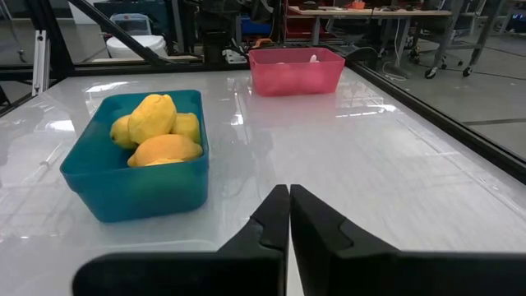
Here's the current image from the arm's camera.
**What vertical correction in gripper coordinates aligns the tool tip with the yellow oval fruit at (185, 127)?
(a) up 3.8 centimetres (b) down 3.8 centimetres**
(b)

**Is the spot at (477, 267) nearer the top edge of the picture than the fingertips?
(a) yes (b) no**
(b)

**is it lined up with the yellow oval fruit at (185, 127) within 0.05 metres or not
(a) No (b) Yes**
(a)

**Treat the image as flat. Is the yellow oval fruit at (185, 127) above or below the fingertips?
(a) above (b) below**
(a)

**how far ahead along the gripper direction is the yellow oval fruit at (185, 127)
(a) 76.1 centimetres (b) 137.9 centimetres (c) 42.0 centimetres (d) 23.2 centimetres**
(d)

